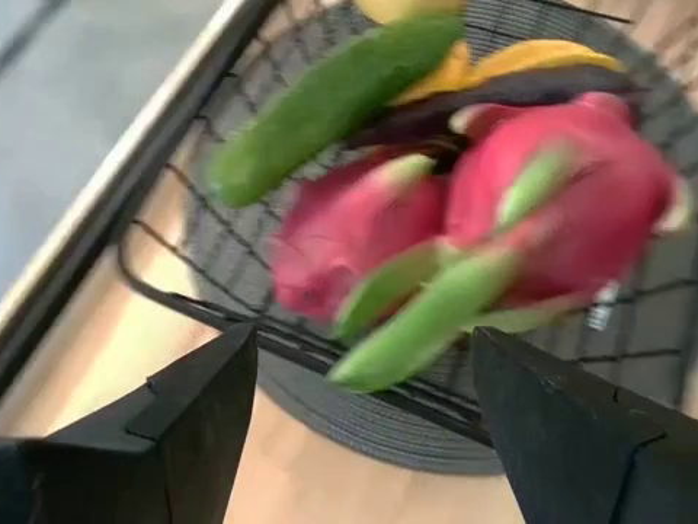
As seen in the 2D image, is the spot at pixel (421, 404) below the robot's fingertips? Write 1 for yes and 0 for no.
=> 1
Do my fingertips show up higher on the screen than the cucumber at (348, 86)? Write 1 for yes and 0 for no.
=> 0
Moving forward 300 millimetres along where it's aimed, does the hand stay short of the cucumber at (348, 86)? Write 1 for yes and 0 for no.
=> 0
